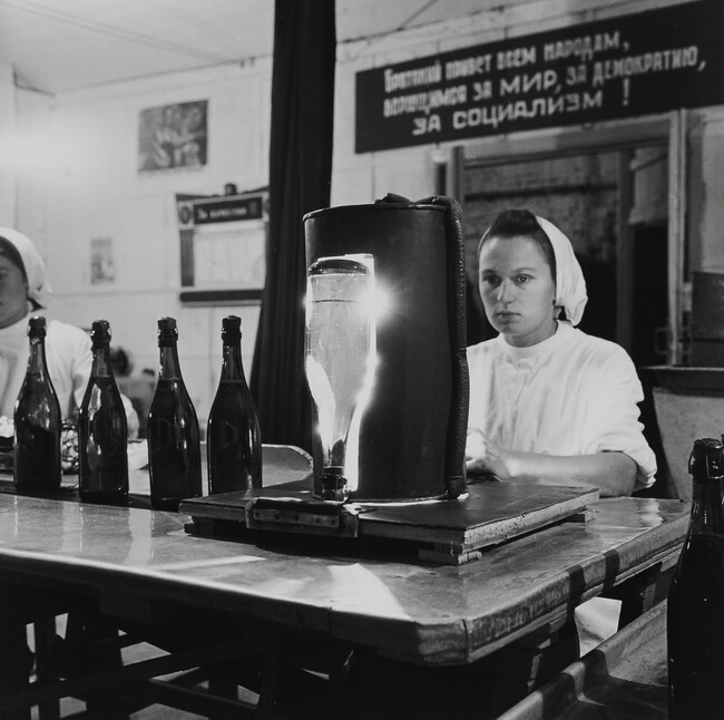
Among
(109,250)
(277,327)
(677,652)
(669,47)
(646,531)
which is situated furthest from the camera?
(109,250)

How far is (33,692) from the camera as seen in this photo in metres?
1.32

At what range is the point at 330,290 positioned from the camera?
0.92 metres

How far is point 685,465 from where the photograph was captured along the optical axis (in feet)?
9.49

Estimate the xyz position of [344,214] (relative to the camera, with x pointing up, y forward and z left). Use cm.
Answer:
(17, 97, 2)

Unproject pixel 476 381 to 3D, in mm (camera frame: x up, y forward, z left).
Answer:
(-60, 2295, -315)

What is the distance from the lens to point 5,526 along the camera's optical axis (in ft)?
3.67

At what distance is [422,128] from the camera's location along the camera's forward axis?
13.6ft

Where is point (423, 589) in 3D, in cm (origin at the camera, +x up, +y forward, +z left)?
(-21, 76, -6)

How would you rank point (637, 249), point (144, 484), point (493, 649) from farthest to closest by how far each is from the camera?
point (637, 249) > point (144, 484) > point (493, 649)

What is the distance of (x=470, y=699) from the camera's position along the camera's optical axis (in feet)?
3.58

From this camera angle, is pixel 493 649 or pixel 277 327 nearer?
pixel 493 649

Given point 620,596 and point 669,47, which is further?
point 669,47

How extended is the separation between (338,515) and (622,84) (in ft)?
10.8

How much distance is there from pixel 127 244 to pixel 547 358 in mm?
3623

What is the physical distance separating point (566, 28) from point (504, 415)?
231 centimetres

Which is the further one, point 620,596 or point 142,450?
point 142,450

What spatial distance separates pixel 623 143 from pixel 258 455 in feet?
9.53

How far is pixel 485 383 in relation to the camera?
228 cm

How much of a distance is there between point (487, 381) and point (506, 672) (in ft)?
4.60

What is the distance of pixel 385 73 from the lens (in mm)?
4285

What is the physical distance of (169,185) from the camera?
499 centimetres

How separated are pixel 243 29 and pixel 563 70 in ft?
5.57
